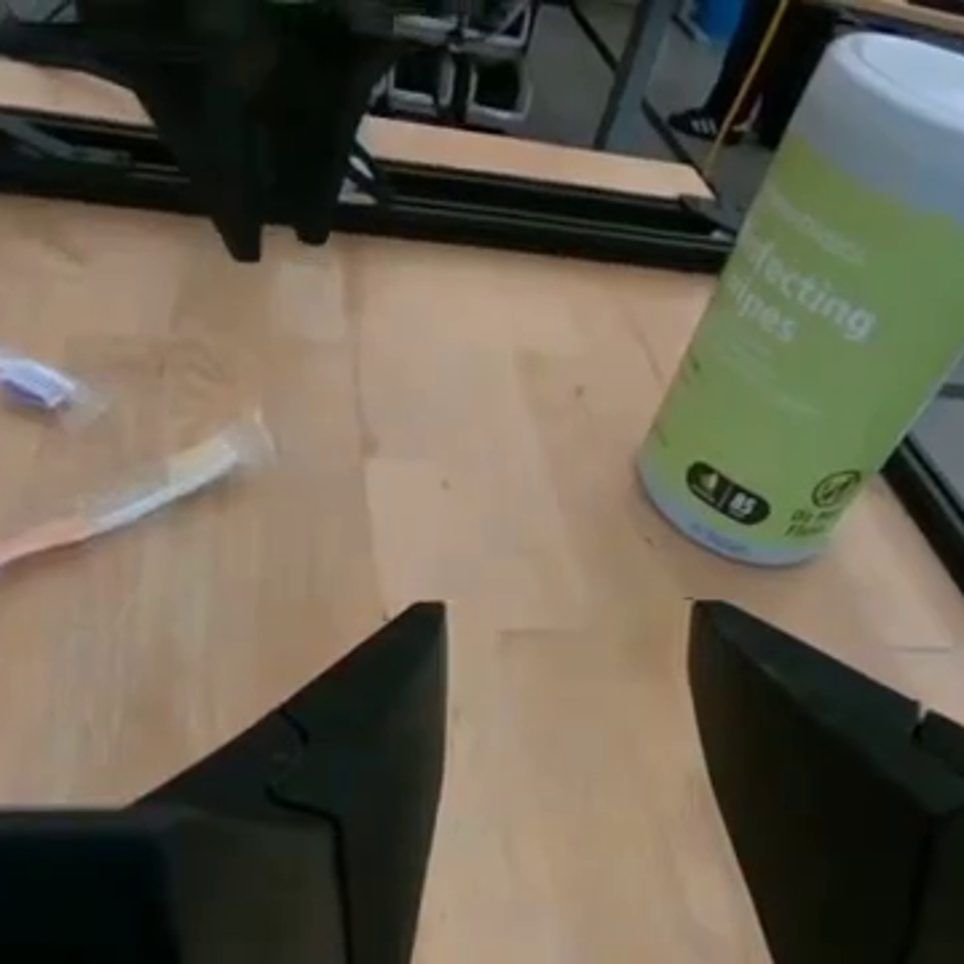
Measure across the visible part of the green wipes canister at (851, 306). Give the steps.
Real size ≈ 9.9 cm
Edge pixels: (734, 248), (959, 361)
Size in the image = sqrt((959 - 734)^2 + (361 - 248)^2) = 252 px
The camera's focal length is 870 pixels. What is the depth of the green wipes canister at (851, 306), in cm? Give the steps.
Distance from the camera = focal length * real size / size in the image = 870 * 9.9 / 252 = 34.2 cm
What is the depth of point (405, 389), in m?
0.455
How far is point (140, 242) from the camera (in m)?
0.493
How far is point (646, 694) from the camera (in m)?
0.353
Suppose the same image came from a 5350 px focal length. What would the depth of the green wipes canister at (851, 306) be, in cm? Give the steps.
Distance from the camera = focal length * real size / size in the image = 5350 * 9.9 / 252 = 210.2 cm
